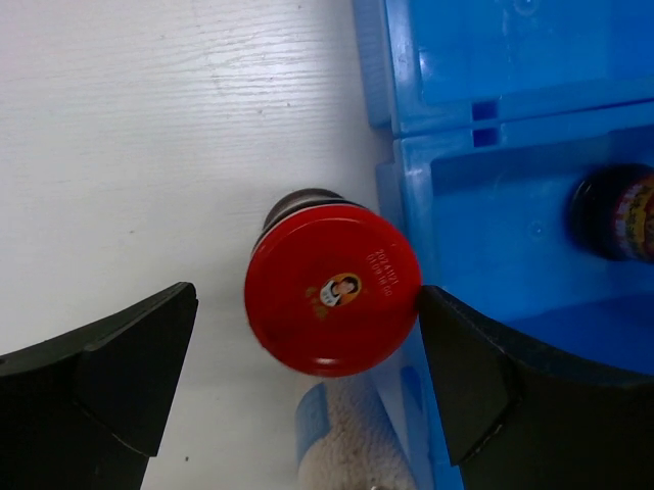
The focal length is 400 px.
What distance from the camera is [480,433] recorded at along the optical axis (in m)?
0.090

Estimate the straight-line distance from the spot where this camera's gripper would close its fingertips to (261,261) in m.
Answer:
0.021

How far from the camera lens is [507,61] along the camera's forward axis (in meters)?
0.263

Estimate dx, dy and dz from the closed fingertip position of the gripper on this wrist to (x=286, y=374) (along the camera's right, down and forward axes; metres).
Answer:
(-0.019, 0.076, 0.147)

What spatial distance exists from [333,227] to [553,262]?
0.227 meters

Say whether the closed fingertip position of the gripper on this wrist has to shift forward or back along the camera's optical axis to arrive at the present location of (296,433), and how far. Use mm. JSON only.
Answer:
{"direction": "forward", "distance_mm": 90}

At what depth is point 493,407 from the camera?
0.083m

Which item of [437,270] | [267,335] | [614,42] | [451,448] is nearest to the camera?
[451,448]

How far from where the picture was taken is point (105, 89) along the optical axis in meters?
0.250

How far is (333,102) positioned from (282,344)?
0.175 meters

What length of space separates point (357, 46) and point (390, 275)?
178mm

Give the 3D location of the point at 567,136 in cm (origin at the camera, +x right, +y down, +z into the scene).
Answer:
(10.4, -4.7, 16.6)

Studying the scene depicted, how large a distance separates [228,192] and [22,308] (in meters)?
0.163

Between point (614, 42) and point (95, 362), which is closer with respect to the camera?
point (95, 362)

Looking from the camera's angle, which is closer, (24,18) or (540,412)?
(540,412)

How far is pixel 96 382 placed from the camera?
0.087 metres

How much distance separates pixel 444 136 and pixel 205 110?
6.35 inches

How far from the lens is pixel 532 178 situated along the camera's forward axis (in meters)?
0.279

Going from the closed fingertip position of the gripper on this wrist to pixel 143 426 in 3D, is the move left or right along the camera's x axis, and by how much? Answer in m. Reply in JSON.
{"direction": "left", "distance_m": 0.043}

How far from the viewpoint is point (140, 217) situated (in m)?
0.267

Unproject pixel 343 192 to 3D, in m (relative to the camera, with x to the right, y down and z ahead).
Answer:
(0.017, -0.038, 0.274)

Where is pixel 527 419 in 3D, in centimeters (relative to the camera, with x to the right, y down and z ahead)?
(3.6, 3.0, 6.9)

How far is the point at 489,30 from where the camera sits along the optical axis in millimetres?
258

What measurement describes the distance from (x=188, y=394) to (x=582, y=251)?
30.9 cm

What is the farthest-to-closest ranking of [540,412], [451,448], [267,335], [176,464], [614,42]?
[176,464] → [614,42] → [267,335] → [451,448] → [540,412]

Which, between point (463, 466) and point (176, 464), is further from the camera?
point (176, 464)

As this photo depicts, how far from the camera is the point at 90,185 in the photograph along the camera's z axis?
0.260 meters
